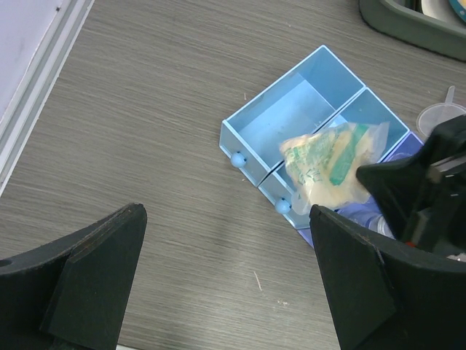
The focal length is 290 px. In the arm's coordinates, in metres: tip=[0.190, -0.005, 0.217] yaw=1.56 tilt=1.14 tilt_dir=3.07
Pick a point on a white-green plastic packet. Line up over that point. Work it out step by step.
White-green plastic packet: at (322, 160)
Going straight down, the gripper lands at: (207, 235)
Offset right in the image: about 0.107 m
Offset up in the image: about 0.066 m
Image right, in the arm's axes = (cos(yaw), sin(yaw)) = (cos(1.56), sin(1.56)) = (0.011, 1.000)
Image up, in the arm's axes = (-sin(yaw), cos(yaw)) = (-1.000, 0.011)
Move = offset right * image right + offset up * image up = 0.107 * (0.011, 1.000) + 0.066 * (-1.000, 0.011) = (-0.065, 0.108) m
Goal = tip + move = (0.190, -0.005) + (-0.065, 0.108) = (0.125, 0.103) m
Length of the move = sqrt((-0.065)^2 + 0.108^2) = 0.126 m
Already lined up (within 0.02 m)? 0.126 >= 0.02, so no
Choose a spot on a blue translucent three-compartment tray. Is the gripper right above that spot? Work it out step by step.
Blue translucent three-compartment tray: at (319, 95)
Going straight down, the gripper lands at: (207, 235)
Offset right in the image: about 0.155 m
Offset up in the image: about 0.195 m
Image right, in the arm's axes = (cos(yaw), sin(yaw)) = (cos(1.56), sin(1.56)) = (0.011, 1.000)
Image up, in the arm's axes = (-sin(yaw), cos(yaw)) = (-1.000, 0.011)
Move = offset right * image right + offset up * image up = 0.155 * (0.011, 1.000) + 0.195 * (-1.000, 0.011) = (-0.193, 0.157) m
Goal = tip + move = (0.190, -0.005) + (-0.193, 0.157) = (-0.003, 0.152) m
Length of the move = sqrt((-0.193)^2 + 0.157^2) = 0.249 m
Lined up (within 0.02 m)? 0.249 >= 0.02, so no
